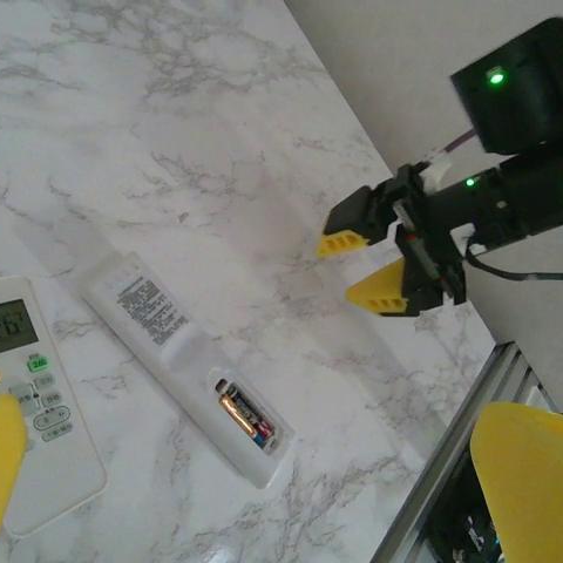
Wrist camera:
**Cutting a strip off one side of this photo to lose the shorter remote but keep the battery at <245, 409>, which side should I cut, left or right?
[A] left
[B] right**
[A] left

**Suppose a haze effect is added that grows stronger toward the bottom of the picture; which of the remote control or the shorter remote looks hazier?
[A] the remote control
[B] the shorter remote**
[B] the shorter remote

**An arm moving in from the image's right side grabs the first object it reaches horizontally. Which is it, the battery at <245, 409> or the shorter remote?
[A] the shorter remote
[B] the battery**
[B] the battery

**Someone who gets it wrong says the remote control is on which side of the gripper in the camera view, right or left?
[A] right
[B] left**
[A] right

